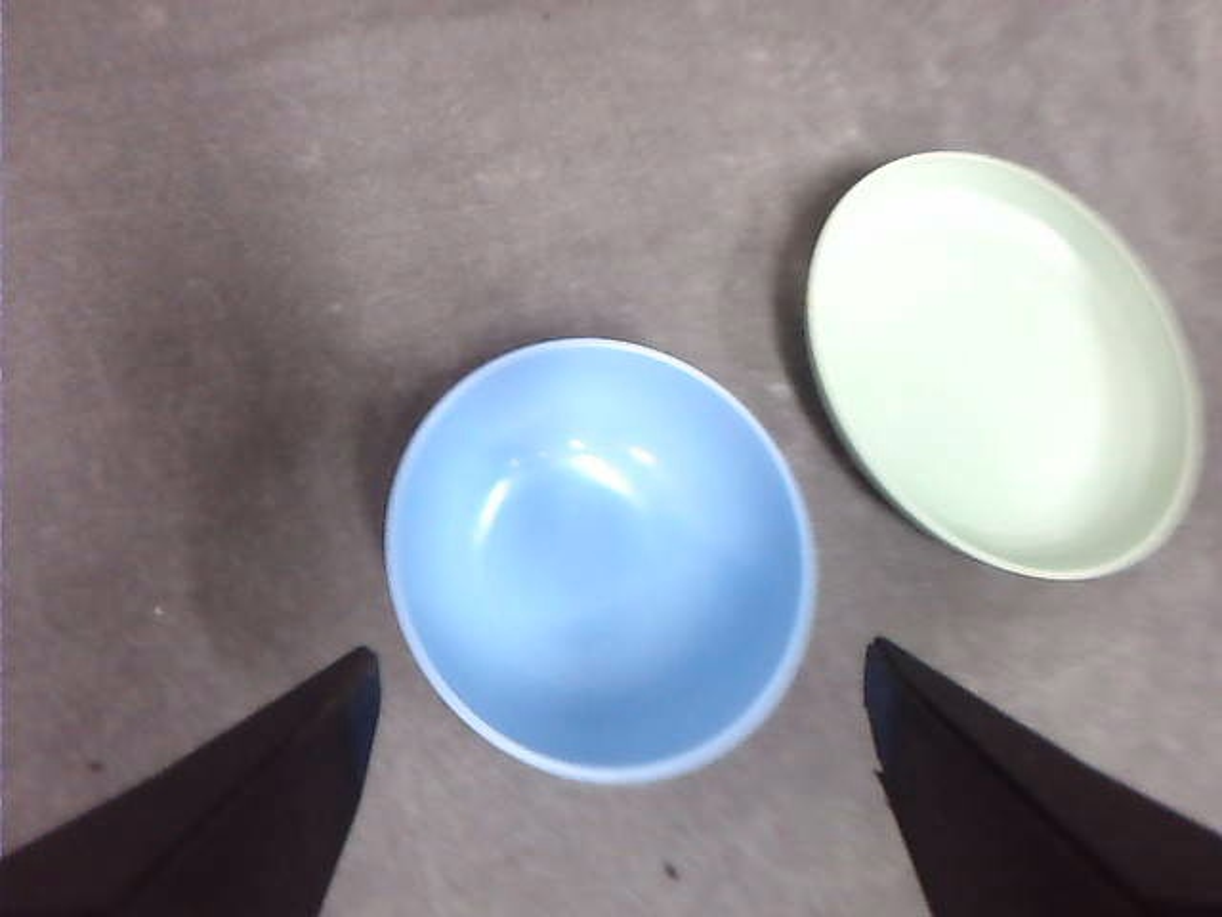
- width (the plate near (1003, 365)): 20.4 cm
- camera range to the plate near (1003, 365): 40.7 cm
- measured distance the plate near (1003, 365) to the bowl near (598, 558): 22.3 cm
- estimated depth of the bowl near (598, 558): 31.5 cm
